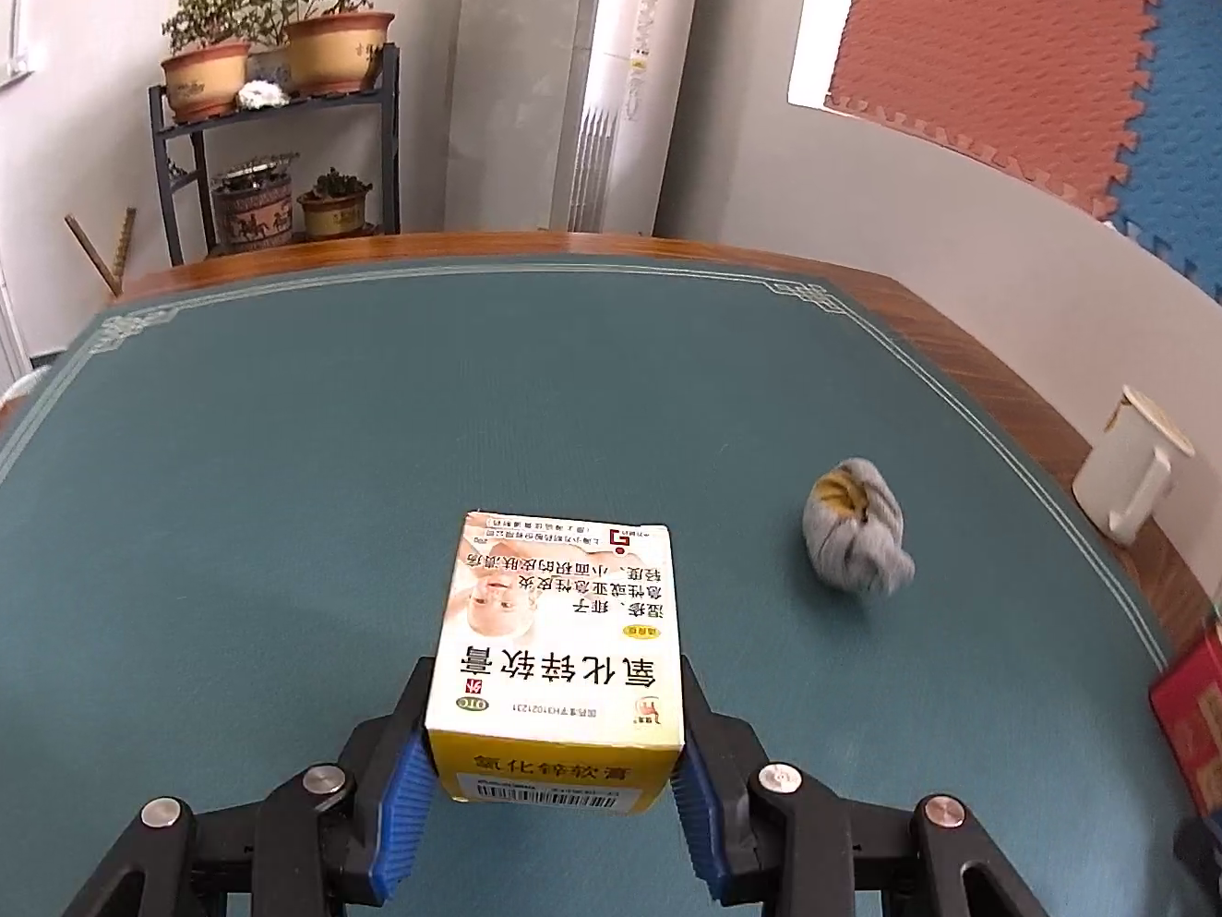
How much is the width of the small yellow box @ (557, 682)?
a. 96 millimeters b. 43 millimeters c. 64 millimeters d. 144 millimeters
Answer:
b
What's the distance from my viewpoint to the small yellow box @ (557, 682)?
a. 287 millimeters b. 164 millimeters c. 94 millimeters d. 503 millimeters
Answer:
c
